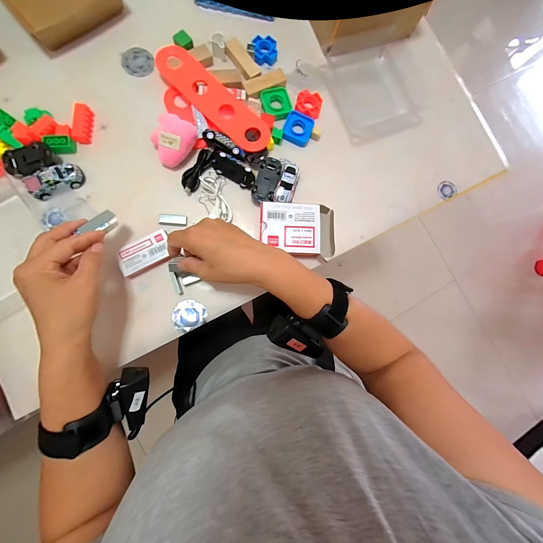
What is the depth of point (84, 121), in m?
0.314
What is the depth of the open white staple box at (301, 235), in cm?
34.0
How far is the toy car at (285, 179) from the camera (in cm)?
34.8
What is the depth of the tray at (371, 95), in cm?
38.9
